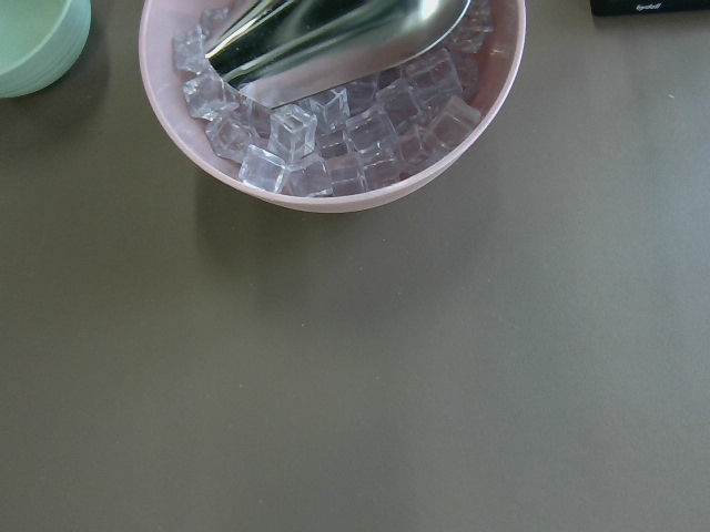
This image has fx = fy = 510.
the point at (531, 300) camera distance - 32.0 cm.
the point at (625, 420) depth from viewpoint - 30.2 cm.
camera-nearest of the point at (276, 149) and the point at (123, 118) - The point at (276, 149).
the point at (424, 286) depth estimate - 32.7 cm.
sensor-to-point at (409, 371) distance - 31.8 cm.
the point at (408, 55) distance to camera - 26.9 cm.
